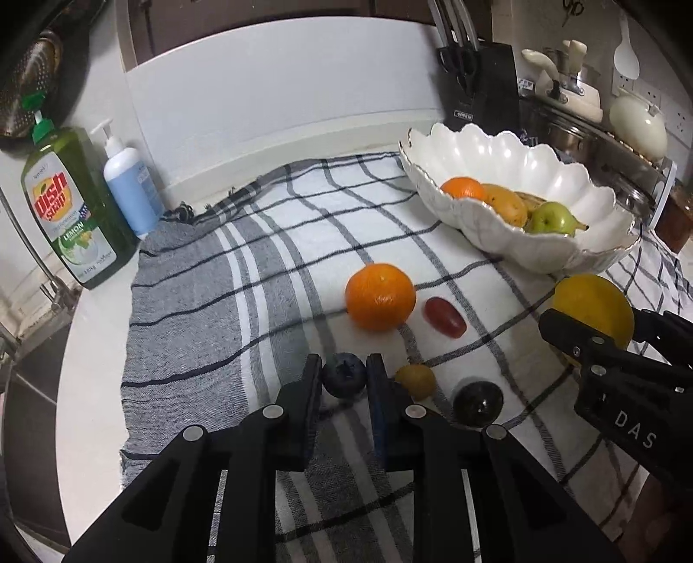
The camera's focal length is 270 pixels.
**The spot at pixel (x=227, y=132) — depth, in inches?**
12.4in

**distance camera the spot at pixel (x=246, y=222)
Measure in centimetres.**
28.6cm

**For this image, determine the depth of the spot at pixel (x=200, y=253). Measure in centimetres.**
25.8cm

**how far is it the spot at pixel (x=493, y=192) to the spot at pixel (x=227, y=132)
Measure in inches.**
14.2in

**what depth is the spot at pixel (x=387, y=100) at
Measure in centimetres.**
37.5cm

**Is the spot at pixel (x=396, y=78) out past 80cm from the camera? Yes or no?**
no

